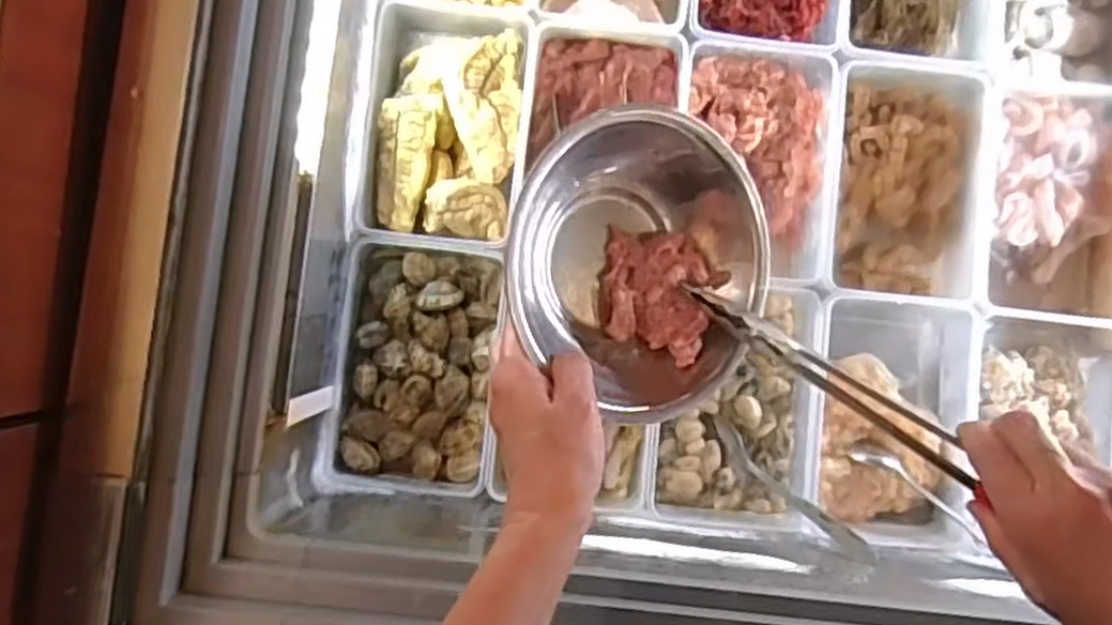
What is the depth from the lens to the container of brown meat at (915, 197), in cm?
67.3
